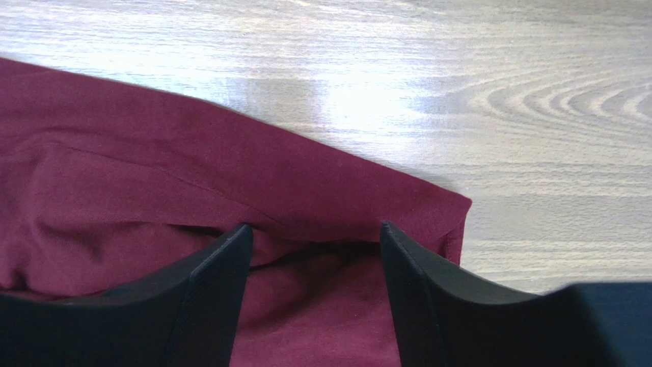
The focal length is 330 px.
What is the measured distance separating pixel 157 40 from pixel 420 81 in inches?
5.63

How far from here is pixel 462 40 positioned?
184mm

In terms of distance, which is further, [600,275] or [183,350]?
[600,275]

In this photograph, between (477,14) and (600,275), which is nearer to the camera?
(477,14)

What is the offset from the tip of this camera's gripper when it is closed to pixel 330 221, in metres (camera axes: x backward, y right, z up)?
(-0.039, 0.007, 0.000)

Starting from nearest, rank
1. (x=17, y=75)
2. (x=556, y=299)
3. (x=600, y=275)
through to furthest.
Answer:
(x=556, y=299), (x=17, y=75), (x=600, y=275)

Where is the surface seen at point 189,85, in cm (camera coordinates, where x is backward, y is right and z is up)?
(-17.7, -7.3, 5.3)

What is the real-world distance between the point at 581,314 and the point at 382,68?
0.17 metres

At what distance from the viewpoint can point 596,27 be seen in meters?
0.19

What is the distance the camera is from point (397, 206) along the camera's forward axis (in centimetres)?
18.9

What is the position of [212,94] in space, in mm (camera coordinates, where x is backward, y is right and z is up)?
(-179, -62, 49)

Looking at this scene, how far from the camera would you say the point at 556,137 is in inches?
7.89

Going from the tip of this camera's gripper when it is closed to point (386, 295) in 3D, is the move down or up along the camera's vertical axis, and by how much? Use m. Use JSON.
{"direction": "down", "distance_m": 0.043}

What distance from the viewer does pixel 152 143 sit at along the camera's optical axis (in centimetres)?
17.7

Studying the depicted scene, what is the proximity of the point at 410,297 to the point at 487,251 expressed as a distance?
14.1 cm

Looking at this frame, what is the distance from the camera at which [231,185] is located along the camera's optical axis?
183 millimetres

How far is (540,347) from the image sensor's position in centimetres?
4.3

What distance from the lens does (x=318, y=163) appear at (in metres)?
0.18

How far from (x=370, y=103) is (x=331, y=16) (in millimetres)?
50

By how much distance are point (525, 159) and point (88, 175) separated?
24.9 centimetres

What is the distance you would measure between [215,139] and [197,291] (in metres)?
0.11

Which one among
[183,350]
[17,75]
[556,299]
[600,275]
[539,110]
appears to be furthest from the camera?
[600,275]

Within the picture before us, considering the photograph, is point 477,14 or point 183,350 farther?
point 477,14

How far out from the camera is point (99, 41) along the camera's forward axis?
0.17 metres

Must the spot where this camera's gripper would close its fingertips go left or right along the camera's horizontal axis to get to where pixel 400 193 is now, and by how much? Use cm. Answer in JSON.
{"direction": "right", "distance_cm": 4.7}

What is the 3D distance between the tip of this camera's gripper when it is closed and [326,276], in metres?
0.05

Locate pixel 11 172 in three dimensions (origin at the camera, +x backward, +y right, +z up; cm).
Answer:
(-17.6, -16.8, 0.7)
